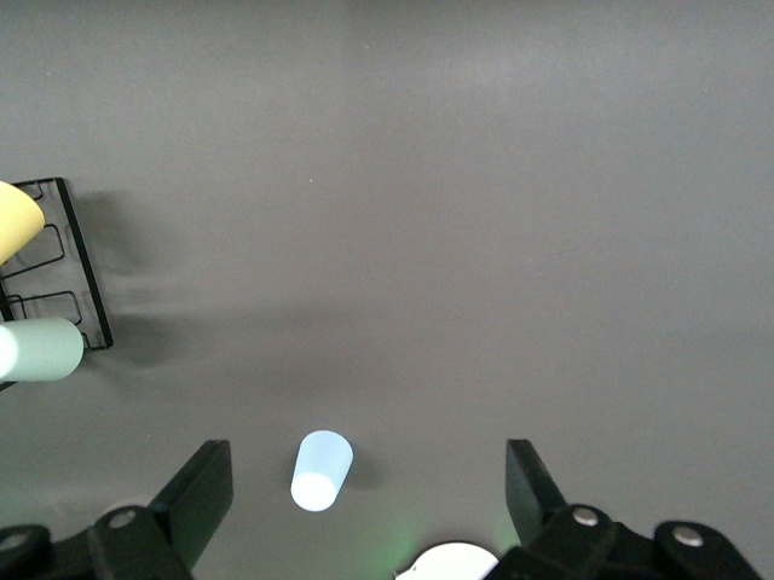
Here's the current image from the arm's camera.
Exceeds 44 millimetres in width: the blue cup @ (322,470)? Yes.
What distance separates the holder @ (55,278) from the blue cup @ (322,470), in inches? 17.1 inches.
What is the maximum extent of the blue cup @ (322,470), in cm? 10.9 centimetres.
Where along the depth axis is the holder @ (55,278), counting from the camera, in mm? 613 millimetres.
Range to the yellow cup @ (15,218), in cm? 48.2 centimetres.
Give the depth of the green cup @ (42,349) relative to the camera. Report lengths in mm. 504 millimetres.
